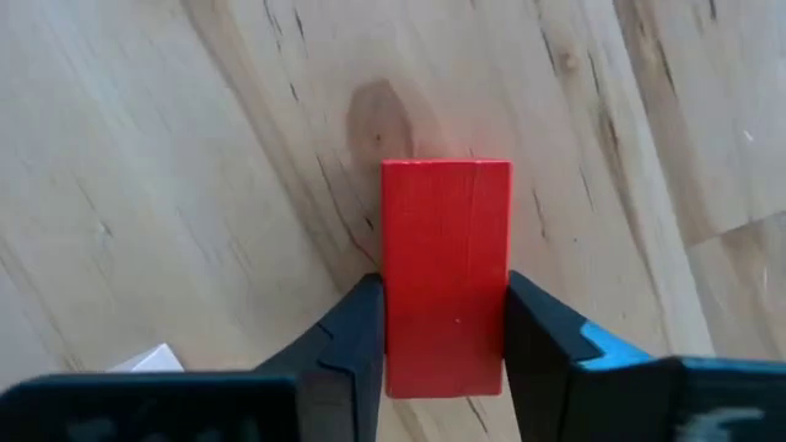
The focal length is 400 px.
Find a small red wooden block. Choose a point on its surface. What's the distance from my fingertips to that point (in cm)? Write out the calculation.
Where the fingertips would meet: at (439, 290), depth ≈ 10.9 cm
Small red wooden block: at (446, 195), depth ≈ 8.8 cm
Ahead = object depth − fingertip depth = 8.8 − 10.9 = -2.1 cm
Right of the fingertips ≈ -0.1 cm
Down from the fingertips ≈ -2.4 cm
Straight-line distance = √(ahead² + right² + down²) = √((-2.1)² + (-0.1)² + (-2.4)²) = 3.2 cm
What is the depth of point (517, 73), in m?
0.096
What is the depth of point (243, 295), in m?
0.108
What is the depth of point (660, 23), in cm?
9.3
